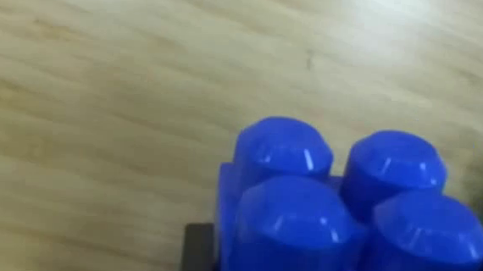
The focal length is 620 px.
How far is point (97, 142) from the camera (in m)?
0.208
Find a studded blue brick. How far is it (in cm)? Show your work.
Location: (296, 238)
Opposite edges: (219, 250), (481, 263)
Size in the image = √((481 - 219)² + (263 - 250)²) = 262 px
Actual size ≈ 5.8 cm
Distance = focal length × actual size / size in the image = 620 × 5.8 / 262 = 13.7 cm
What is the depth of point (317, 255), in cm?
12.9
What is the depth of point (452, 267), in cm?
13.2
